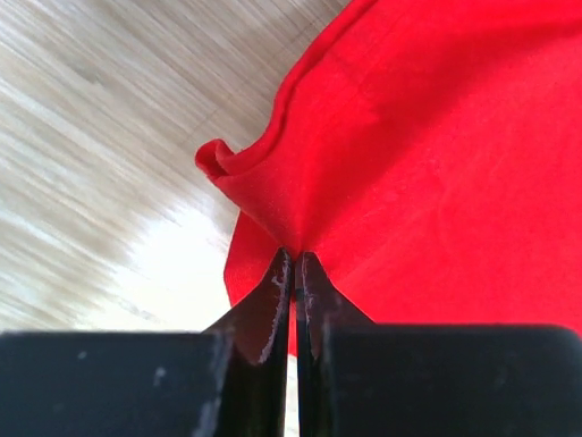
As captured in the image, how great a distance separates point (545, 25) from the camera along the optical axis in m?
0.231

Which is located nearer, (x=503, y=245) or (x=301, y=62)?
(x=301, y=62)

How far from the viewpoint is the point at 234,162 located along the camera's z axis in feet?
0.647

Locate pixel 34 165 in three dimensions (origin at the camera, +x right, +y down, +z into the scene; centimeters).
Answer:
(-12.0, -2.5, 21.0)

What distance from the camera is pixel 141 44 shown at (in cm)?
20.1

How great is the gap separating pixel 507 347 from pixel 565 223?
0.314 m

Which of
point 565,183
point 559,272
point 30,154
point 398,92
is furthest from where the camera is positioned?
point 559,272

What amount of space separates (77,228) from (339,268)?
13.8 cm

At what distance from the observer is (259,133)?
228 millimetres

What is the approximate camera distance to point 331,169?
23.2cm

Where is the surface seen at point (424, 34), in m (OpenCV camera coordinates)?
(0.069, -0.095, 0.223)

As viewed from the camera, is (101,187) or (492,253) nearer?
(101,187)

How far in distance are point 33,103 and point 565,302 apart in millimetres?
364

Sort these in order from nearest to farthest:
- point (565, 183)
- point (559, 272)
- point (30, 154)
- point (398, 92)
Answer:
point (30, 154), point (398, 92), point (565, 183), point (559, 272)

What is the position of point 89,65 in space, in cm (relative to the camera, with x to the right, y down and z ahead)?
(-9.1, -6.9, 20.0)

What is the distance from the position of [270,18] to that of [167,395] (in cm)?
20.7

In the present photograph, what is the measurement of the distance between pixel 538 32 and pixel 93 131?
9.23 inches

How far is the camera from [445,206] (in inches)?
10.45

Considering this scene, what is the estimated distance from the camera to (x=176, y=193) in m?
0.231

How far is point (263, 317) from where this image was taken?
0.090 m

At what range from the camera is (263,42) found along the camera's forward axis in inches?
8.36

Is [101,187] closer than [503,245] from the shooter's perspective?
Yes

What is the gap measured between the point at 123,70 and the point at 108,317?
0.131m
